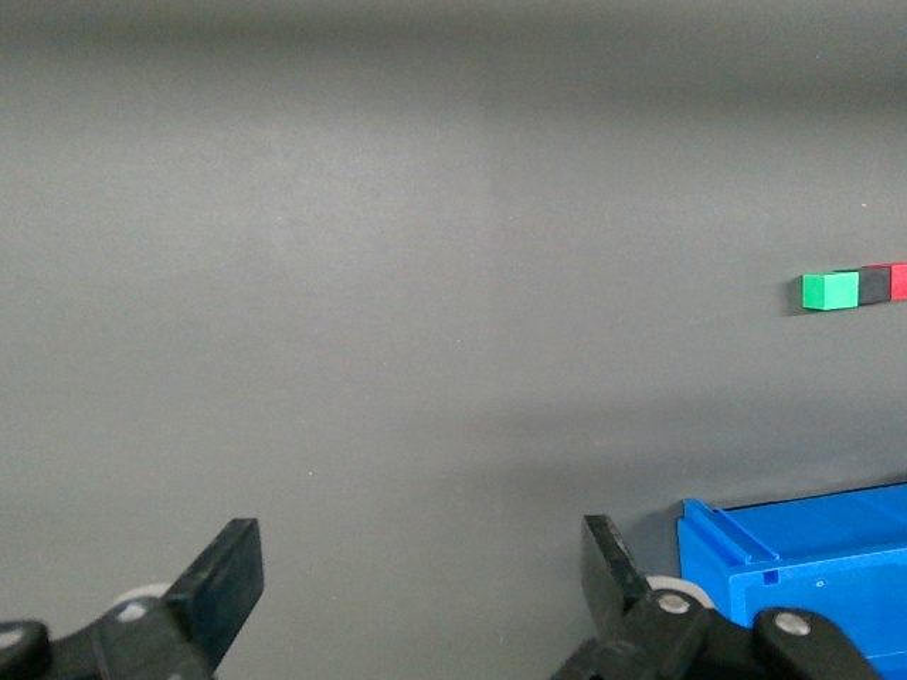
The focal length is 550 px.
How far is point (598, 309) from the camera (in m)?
0.58
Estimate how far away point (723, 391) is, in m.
0.59
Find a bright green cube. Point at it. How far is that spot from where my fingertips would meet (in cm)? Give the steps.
Where the fingertips would meet: at (423, 553), depth ~ 16.4 cm
Bright green cube: at (836, 289), depth ~ 56.2 cm
Ahead = object depth - fingertip depth = 56.2 - 16.4 = 39.8 cm
Right of the fingertips ~ 40.1 cm
Down from the fingertips ~ -12.1 cm
Straight-line distance = sqrt(ahead**2 + right**2 + down**2) = sqrt(39.8**2 + 40.1**2 + (-12.1)**2) = 57.8 cm
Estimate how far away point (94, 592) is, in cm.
58.8
